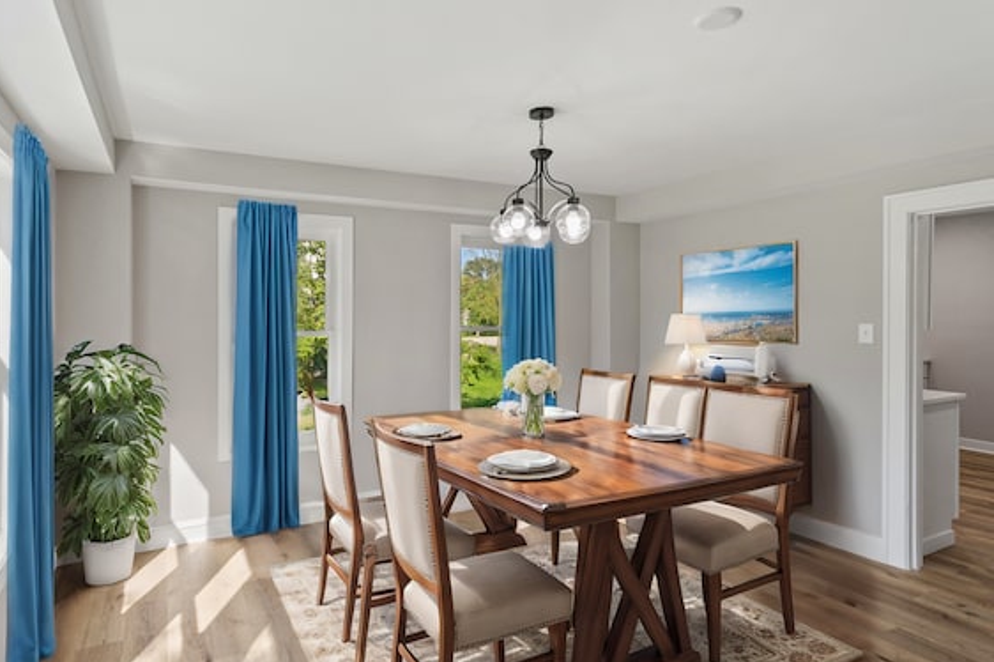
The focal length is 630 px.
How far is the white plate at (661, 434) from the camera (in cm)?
290.3
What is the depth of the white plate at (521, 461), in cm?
234.4
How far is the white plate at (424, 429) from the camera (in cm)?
308.4
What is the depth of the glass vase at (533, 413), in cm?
298.8
